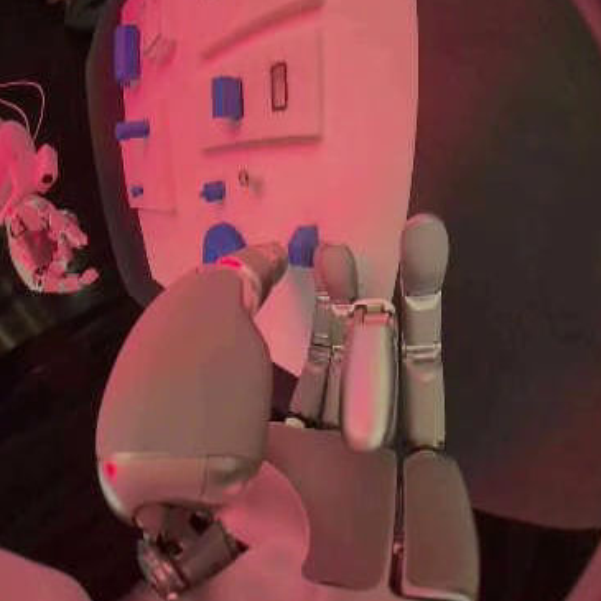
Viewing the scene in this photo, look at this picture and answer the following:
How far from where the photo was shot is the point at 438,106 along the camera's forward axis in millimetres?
85

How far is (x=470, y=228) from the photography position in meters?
0.100

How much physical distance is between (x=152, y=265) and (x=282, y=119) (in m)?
0.341

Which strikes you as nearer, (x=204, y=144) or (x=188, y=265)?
(x=204, y=144)

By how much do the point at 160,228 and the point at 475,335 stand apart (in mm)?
363

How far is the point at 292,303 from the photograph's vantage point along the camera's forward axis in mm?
192

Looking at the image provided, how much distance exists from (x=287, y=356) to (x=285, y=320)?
36 mm

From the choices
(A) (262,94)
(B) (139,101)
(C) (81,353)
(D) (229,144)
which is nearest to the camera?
(A) (262,94)

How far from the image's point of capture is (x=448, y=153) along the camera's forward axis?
0.302 ft

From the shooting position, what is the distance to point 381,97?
3.80 inches

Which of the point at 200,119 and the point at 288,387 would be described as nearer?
the point at 200,119

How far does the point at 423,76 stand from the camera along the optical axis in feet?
0.269

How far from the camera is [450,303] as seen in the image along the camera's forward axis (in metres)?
0.122

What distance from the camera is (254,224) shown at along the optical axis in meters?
0.180

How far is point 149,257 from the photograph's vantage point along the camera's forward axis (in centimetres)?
34.2

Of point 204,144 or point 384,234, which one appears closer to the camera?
point 384,234

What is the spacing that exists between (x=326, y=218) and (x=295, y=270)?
47mm

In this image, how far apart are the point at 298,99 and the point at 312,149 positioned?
0.026m

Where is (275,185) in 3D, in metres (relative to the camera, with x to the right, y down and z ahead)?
(-0.017, -0.067, 0.154)

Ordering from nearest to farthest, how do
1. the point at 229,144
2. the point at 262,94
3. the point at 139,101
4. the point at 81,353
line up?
1. the point at 262,94
2. the point at 229,144
3. the point at 139,101
4. the point at 81,353

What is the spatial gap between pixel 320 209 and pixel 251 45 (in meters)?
0.108

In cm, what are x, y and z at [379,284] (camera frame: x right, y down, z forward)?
(5.1, -0.8, 13.9)

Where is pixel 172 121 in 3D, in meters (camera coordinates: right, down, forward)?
(-0.133, -0.155, 0.183)
